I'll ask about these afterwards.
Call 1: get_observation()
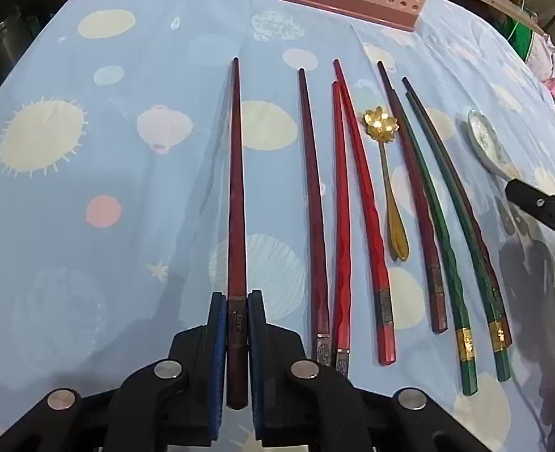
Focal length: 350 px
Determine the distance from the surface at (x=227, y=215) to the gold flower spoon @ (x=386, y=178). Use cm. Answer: About 11.0 cm
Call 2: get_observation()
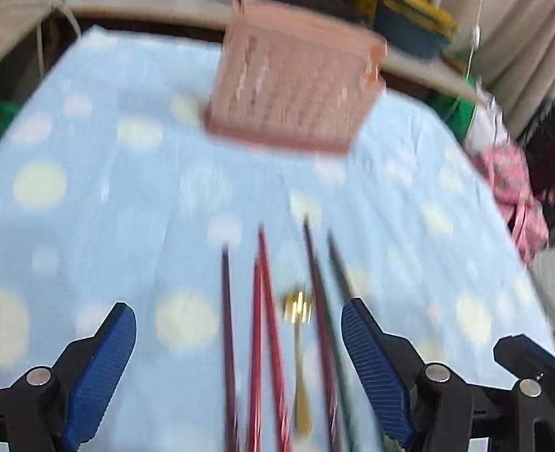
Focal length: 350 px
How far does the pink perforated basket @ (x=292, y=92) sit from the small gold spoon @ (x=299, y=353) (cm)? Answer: About 24.7 cm
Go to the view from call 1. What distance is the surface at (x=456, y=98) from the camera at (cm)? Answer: About 29.9 cm
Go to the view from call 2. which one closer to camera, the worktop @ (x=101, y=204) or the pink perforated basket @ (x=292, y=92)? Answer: The worktop
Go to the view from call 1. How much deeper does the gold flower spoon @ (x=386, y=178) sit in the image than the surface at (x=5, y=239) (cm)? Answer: About 7.9 cm
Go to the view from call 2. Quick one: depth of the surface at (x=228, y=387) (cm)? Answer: About 22.1 cm
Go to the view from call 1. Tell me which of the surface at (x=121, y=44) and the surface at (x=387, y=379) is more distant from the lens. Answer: The surface at (x=121, y=44)
